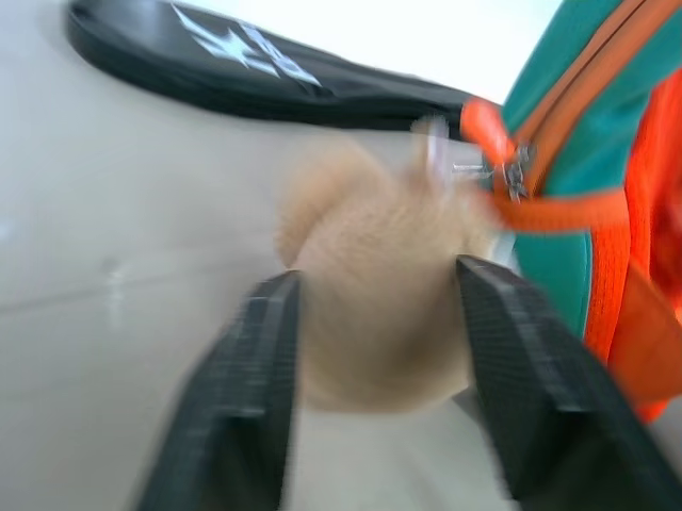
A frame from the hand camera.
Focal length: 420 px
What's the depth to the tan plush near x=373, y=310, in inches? 3.9
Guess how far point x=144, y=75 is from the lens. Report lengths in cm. 35.6
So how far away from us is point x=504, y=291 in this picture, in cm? 7.6
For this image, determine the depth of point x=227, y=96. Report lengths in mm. 368
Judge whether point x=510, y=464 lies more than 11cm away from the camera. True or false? False
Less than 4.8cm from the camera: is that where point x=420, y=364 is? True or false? False
